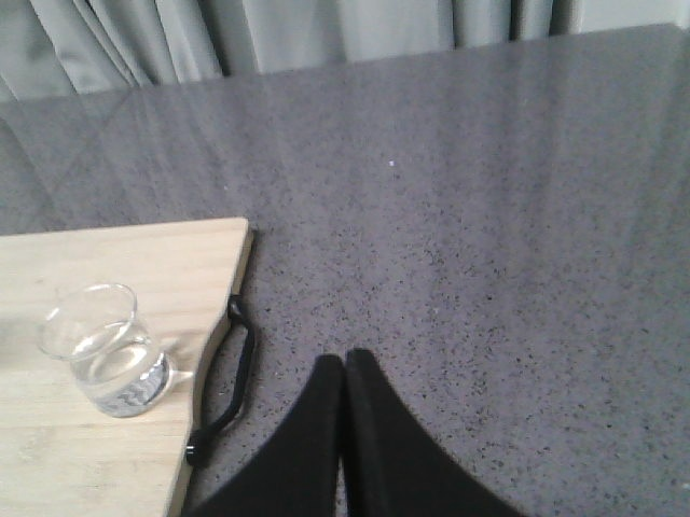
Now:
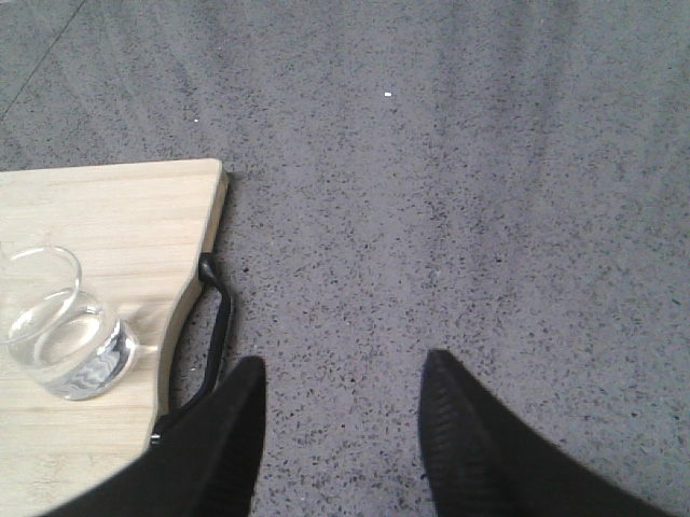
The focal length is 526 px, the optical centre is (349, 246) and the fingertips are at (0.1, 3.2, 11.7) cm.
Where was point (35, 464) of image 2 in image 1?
[85, 471]
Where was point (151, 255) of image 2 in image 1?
[187, 297]
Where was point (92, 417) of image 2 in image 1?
[135, 431]
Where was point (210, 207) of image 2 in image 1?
[238, 257]
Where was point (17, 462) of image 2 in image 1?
[70, 469]
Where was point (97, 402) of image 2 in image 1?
[140, 418]
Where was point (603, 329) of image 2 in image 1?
[581, 354]
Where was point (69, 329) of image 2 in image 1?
[119, 356]
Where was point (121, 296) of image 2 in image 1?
[162, 331]
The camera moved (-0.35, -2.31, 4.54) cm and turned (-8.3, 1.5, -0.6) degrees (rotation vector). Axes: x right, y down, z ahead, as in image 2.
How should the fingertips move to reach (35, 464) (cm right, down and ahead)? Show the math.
Same point in image 1: (85, 471)
Lens distortion: small
With the camera's turn undone = (85, 471) rotated by (8.3, -1.5, 0.6) degrees = (79, 385)
Shift in y = 385 - 464 = -79 px
Pixels from centre = 385 - 246 = 139 px
Depth = (focal length * move down - pixels from centre * move ahead) / shift = (526 * (-2.31) - 139 * 4.54) / (-79) = (-1215.06 - 631.06) / (-79) = -1846.12 / (-79) = 23.4 cm
Right of the camera: about -13.8 cm
Down from the camera: about 9.6 cm
From the fingertips = (right, down, depth) - fingertips = (-13.8, 9.6, 23.4) - (0.1, 3.2, 11.7) = (-13.9, 6.4, 11.7) cm
Between the fingers? no
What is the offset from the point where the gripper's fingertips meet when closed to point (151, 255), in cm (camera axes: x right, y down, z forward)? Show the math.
Same point in image 1: (187, 297)
Lens distortion: small
With the camera's turn undone = (187, 297) rotated by (8.3, -1.5, 0.6) degrees = (172, 219)
Shift in y = 219 - 255 = -36 px
Pixels from centre = 219 - 246 = -27 px
Depth = (focal length * move down - pixels from centre * move ahead) / shift = (526 * (-2.31) - (-27) * 4.54) / (-36) = (-1215.06 - (-122.58)) / (-36) = -1092.48 / (-36) = 30.3 cm
Right of the camera = (x - centre x) * depth / focal length = (151 - 349) * 30.3 / 526 = -11.4 cm
Down from the camera = (y - centre y) * depth / focal length = (255 - 246) * 30.3 / 526 = 0.5 cm
From the fingertips = (right, down, depth) - fingertips = (-11.4, 0.5, 30.3) - (0.1, 3.2, 11.7) = (-11.5, -2.7, 18.6) cm
Between the fingers? no
